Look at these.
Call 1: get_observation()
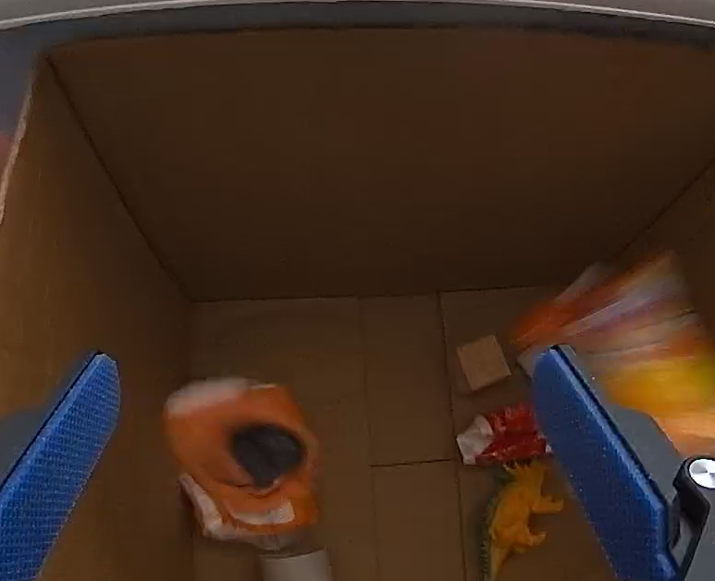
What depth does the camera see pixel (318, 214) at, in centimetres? Maybe 32.5 cm.
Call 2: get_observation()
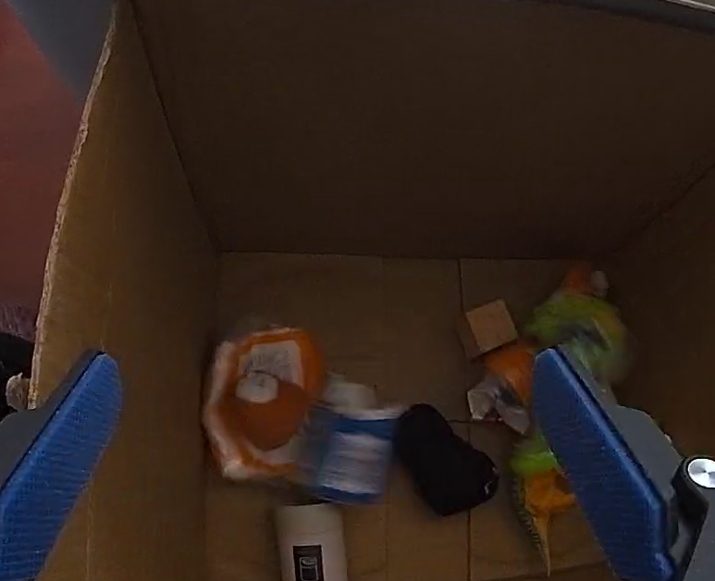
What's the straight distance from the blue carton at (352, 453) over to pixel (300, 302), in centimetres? They're about 14.3 cm apart.
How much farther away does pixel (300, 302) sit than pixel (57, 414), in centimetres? by 37.9 cm
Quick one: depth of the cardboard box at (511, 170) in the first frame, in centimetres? Estimated at 29.1 cm.
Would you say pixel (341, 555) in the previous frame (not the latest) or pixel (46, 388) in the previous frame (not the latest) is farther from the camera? Pixel (341, 555) in the previous frame (not the latest) is more distant.
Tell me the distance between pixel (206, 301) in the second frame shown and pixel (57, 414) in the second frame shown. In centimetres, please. Looks like 34.2 cm.
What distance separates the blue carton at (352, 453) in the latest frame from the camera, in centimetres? That's 37.1 cm.
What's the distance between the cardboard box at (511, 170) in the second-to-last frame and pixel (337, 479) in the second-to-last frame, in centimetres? Estimated: 26.6 cm.
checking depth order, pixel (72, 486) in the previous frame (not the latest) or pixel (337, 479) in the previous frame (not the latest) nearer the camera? Pixel (72, 486) in the previous frame (not the latest) is closest.
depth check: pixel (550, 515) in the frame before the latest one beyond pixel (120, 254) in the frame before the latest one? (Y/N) Y
